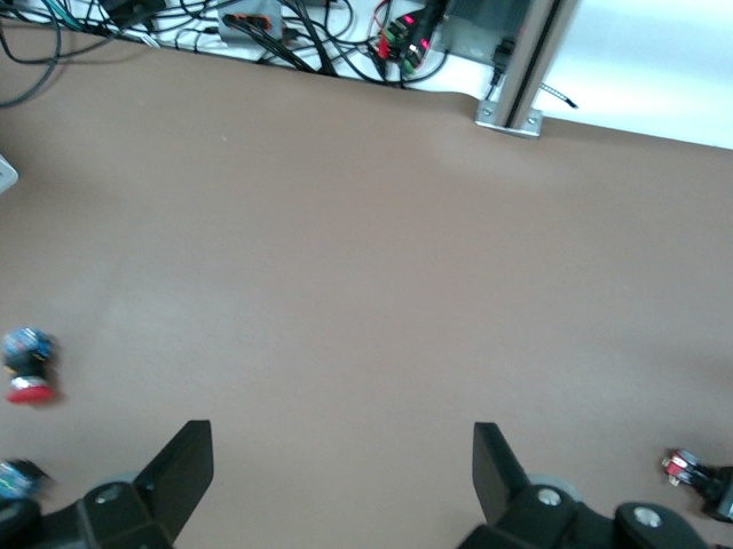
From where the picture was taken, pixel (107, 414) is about 477 millimetres away.
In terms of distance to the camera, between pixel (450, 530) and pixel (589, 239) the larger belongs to pixel (589, 239).
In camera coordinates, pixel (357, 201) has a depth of 550 millimetres.
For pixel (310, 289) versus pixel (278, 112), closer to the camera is pixel (310, 289).
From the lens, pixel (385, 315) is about 503 millimetres away.
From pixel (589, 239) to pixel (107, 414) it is 580 millimetres.
